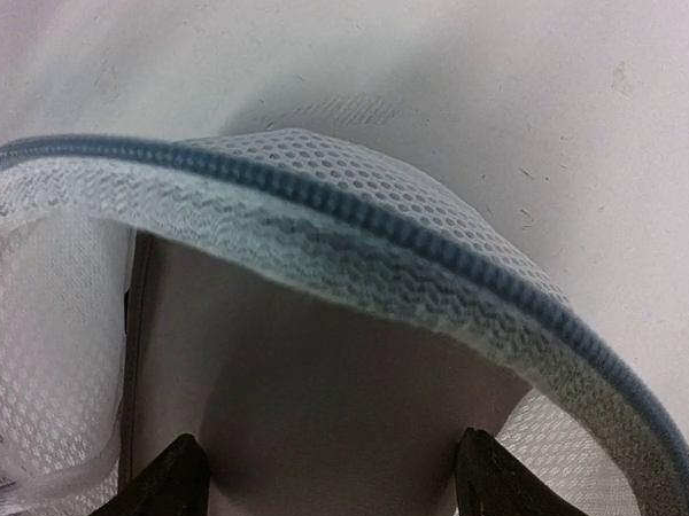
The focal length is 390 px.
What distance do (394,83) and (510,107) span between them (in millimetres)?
56

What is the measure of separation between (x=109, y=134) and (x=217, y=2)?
0.295 ft

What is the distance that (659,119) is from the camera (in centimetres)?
16.2

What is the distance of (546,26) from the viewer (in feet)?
0.534

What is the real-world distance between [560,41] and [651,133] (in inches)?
2.76

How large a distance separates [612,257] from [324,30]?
0.591 feet

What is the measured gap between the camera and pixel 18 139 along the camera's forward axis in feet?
0.582

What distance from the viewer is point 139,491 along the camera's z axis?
6.2 centimetres

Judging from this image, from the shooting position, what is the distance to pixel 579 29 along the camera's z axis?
0.162 metres

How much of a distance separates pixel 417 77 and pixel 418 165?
43mm

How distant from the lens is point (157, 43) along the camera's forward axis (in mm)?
172

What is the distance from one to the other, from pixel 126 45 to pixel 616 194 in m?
0.270

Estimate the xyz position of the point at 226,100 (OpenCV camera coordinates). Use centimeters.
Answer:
(-5.6, -7.5, 17.2)

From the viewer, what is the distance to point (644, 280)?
0.166 metres

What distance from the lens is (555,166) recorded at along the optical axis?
166 mm

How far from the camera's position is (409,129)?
6.64 inches

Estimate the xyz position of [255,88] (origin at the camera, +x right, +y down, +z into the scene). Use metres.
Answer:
(-0.041, -0.080, 0.171)

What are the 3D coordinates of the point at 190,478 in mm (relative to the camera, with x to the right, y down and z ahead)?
(-38, 55, 82)
